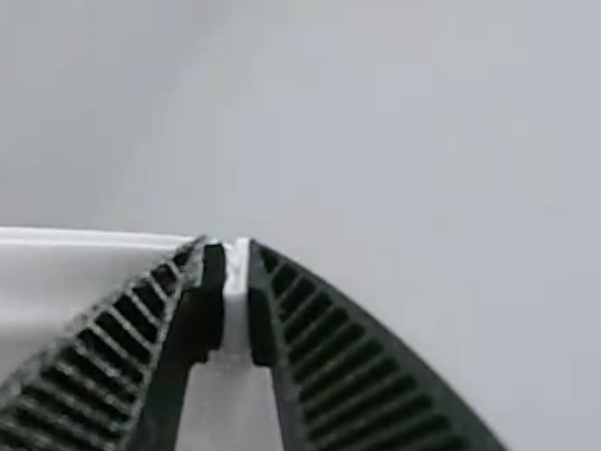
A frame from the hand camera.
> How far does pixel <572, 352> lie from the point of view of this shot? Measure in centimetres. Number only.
57.8
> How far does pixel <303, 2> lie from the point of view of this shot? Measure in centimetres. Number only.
108.7
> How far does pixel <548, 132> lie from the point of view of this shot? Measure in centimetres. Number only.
67.6
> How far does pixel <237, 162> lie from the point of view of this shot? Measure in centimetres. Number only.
103.3
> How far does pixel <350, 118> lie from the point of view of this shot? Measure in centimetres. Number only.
89.4
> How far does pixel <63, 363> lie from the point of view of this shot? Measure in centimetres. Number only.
10.4
